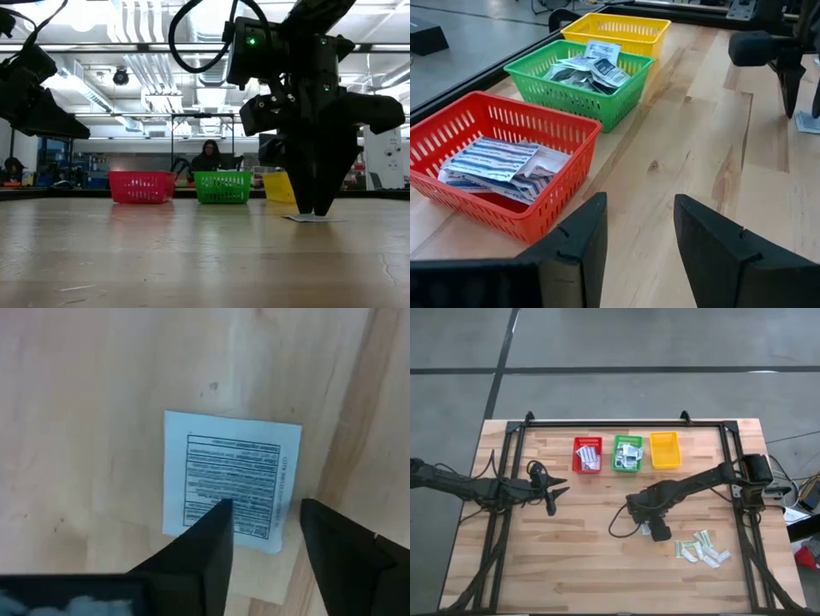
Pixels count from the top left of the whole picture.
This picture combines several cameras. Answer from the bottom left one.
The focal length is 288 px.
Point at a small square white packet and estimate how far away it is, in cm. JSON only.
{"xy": [231, 476], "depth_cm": 9.2}
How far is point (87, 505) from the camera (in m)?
0.099
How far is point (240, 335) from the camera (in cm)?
8.0
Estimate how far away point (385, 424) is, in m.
0.083
